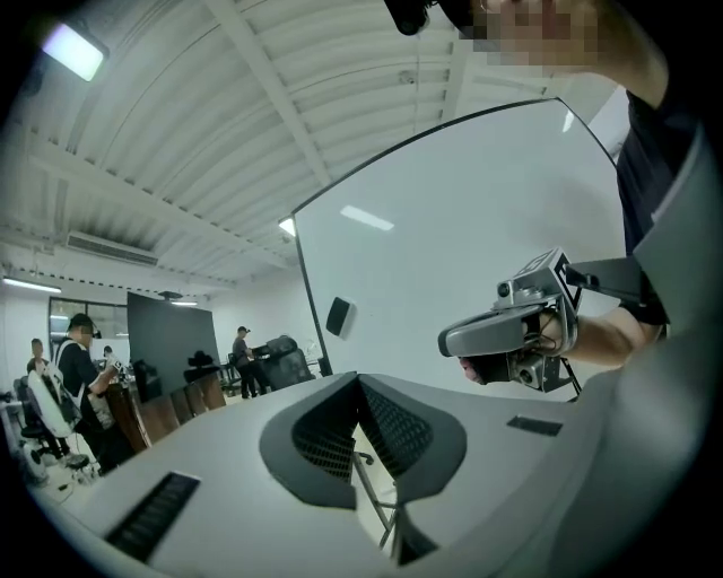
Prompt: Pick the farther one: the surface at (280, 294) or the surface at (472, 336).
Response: the surface at (280, 294)

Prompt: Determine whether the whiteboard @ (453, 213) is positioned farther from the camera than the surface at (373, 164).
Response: no

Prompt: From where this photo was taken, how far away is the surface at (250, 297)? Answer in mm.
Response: 3942 mm

